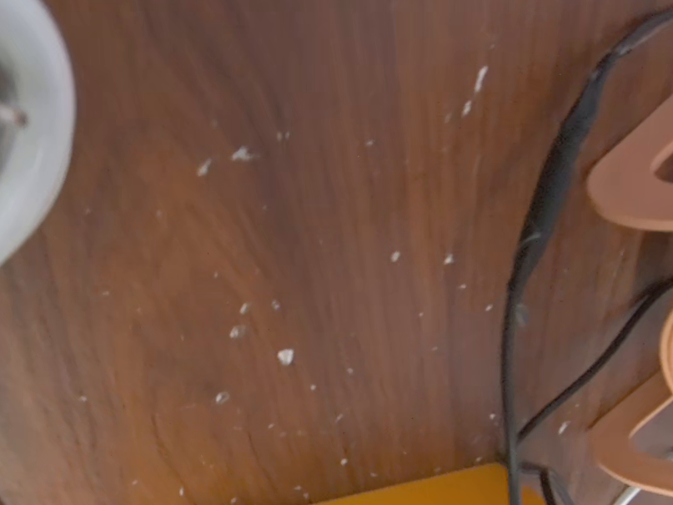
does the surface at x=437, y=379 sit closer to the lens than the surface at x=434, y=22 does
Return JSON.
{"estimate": false}
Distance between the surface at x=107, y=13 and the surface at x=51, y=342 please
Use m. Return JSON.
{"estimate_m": 0.060}
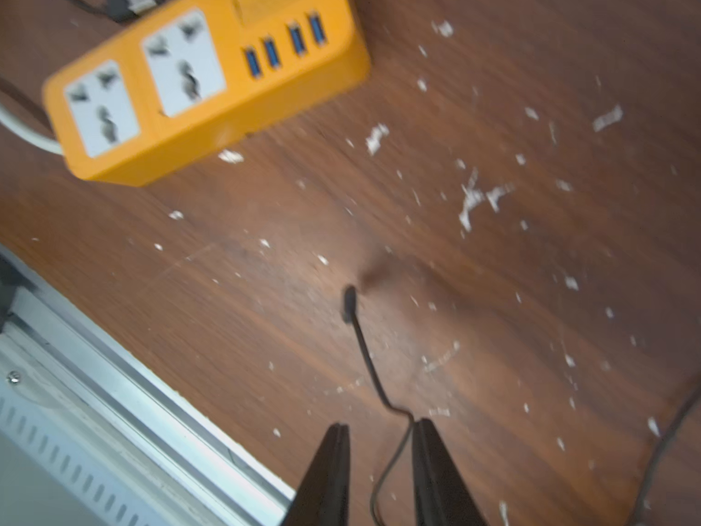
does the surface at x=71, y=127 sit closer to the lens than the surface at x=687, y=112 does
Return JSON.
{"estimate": false}
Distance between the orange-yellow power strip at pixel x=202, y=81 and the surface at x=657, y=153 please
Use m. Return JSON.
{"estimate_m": 0.205}
